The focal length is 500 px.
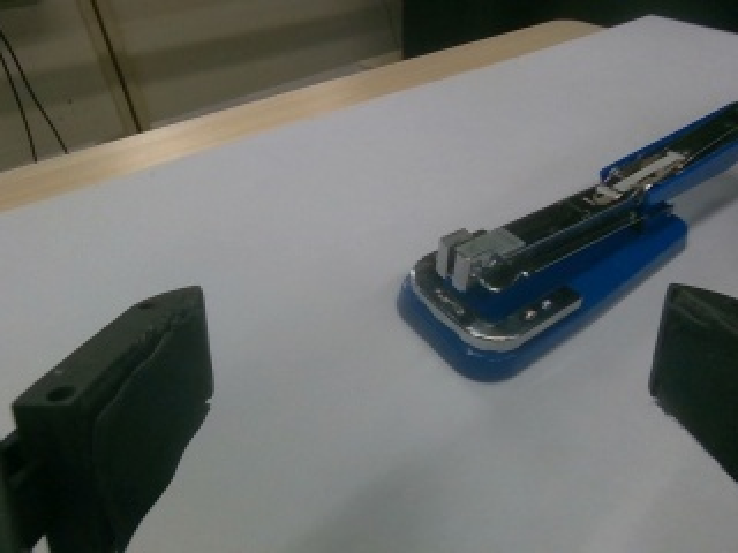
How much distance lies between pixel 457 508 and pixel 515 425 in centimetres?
3.4

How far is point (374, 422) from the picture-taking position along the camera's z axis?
16.3 cm

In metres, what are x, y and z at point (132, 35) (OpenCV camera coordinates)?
(-0.570, -0.582, 1.212)

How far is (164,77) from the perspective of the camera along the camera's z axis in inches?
51.37

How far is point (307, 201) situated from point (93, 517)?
0.688ft

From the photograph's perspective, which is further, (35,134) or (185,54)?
(185,54)

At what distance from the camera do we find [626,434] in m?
0.156

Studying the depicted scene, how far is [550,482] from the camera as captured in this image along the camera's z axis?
0.479ft

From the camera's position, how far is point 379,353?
0.605ft

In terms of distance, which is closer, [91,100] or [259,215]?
[259,215]

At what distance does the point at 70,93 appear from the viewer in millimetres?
1179

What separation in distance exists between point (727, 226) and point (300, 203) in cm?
20.8

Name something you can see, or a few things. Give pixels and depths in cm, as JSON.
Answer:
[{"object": "stapler", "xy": [568, 261], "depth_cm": 19.0}]

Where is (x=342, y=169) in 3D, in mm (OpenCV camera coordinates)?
(-15, -61, 285)

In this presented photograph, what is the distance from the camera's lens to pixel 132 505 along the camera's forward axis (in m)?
0.069

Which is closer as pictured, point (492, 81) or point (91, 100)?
point (492, 81)

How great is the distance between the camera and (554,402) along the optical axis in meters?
0.166

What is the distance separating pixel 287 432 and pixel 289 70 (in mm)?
1492
